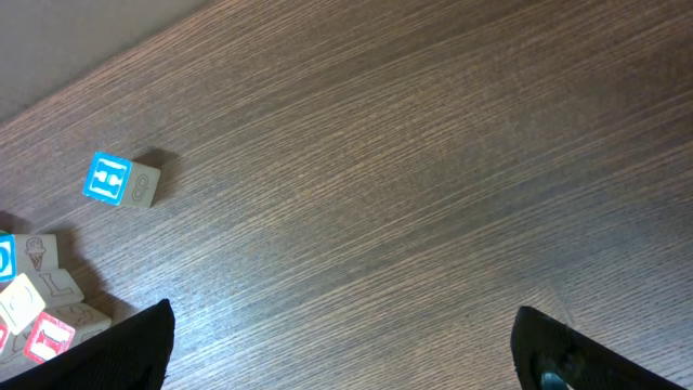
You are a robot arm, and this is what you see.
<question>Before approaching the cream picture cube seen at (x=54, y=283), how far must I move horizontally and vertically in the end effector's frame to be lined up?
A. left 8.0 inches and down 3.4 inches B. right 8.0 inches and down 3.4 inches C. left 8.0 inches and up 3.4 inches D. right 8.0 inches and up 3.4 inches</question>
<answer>A</answer>
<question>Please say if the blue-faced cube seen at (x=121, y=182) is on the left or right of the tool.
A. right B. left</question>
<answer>B</answer>
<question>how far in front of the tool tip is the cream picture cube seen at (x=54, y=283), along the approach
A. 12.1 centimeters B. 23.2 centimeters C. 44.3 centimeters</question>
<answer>A</answer>
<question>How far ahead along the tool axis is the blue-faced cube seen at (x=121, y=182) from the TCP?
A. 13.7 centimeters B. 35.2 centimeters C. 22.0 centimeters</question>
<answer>A</answer>
